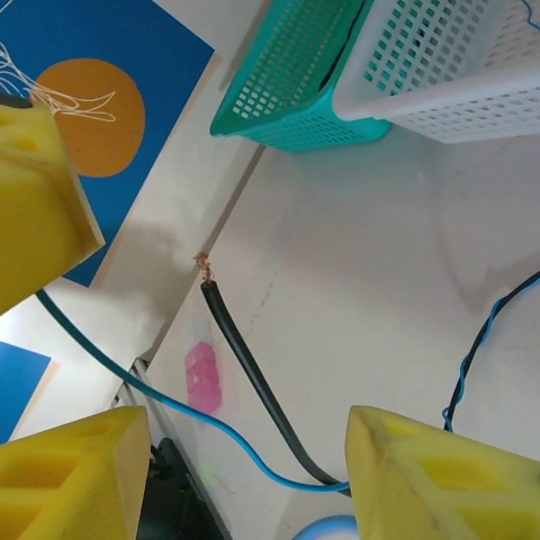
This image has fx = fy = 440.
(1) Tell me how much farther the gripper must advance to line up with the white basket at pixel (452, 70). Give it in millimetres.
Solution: 357 mm.
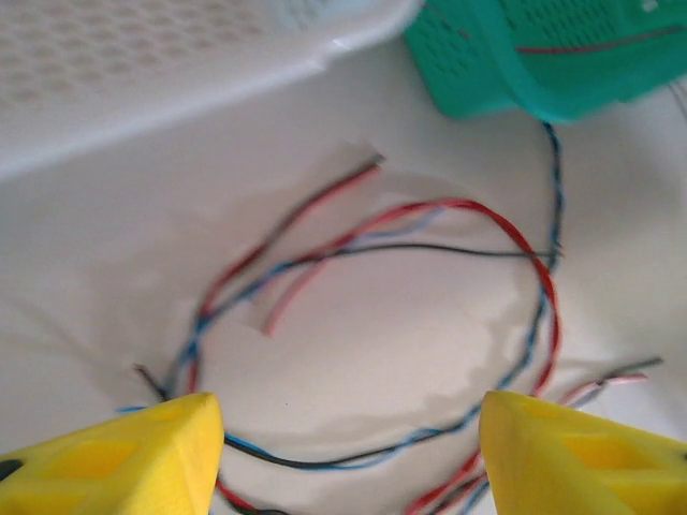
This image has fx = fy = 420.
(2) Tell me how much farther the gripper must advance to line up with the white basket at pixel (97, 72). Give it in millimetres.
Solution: 177 mm.
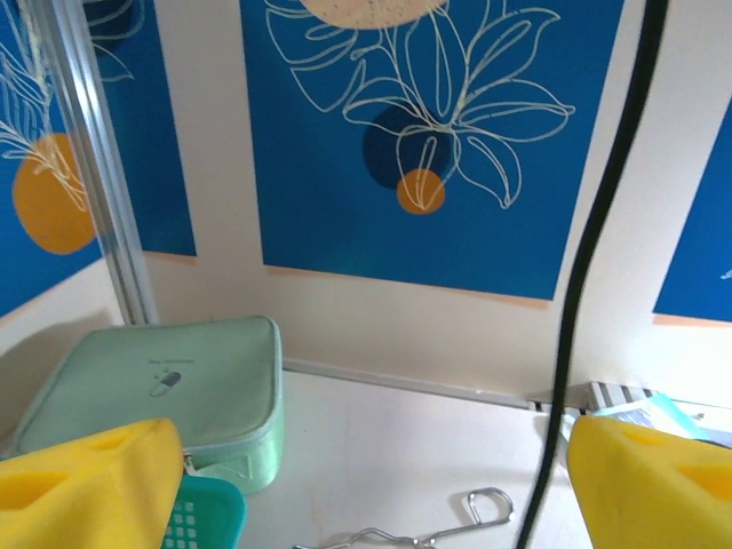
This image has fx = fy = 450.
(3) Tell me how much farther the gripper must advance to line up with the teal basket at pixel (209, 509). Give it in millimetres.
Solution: 177 mm.
